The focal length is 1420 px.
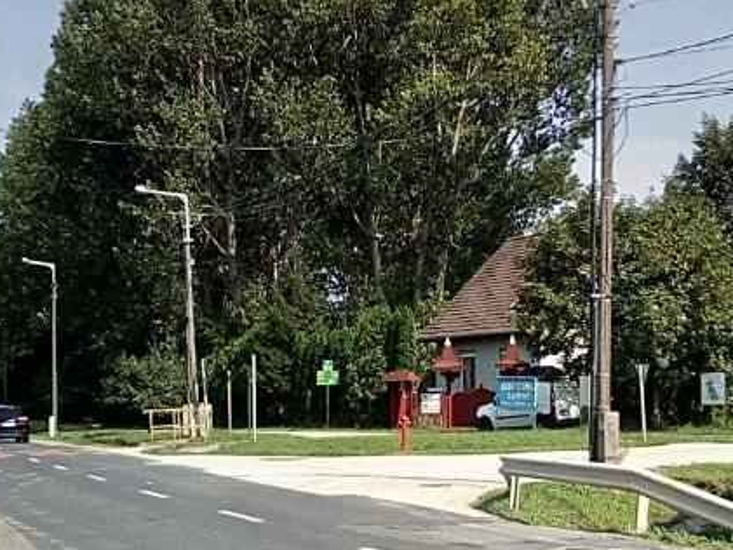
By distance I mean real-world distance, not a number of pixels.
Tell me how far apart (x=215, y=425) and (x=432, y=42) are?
19.5 metres

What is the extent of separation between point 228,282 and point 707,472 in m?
37.7

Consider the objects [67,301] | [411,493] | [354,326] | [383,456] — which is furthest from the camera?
[67,301]

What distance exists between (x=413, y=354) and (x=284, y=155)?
935cm

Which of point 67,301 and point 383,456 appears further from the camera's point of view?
point 67,301

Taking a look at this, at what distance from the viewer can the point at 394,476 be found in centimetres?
2915

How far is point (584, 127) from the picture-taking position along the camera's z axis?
205 ft

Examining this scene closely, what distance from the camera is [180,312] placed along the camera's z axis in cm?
6016

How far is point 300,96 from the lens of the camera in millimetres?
56139

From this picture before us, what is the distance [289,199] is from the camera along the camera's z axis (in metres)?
58.6

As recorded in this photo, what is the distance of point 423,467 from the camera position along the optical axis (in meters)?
31.5

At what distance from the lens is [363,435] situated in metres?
46.5

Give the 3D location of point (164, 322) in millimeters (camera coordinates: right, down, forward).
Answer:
(-8806, 2097, 61961)

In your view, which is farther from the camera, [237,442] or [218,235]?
[218,235]

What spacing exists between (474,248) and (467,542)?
161 ft

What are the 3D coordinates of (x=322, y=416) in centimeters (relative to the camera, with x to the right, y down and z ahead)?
(-181, 592, 5904)

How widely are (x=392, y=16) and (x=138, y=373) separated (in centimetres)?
1817

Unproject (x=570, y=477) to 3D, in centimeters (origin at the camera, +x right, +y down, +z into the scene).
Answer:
(296, 295, 2053)

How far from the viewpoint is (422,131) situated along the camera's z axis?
57327mm

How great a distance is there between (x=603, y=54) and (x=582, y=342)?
2362cm

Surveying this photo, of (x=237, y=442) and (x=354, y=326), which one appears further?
(x=354, y=326)

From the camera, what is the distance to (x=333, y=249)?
63.5 meters

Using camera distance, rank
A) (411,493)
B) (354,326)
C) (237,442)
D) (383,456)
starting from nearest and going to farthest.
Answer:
(411,493), (383,456), (237,442), (354,326)
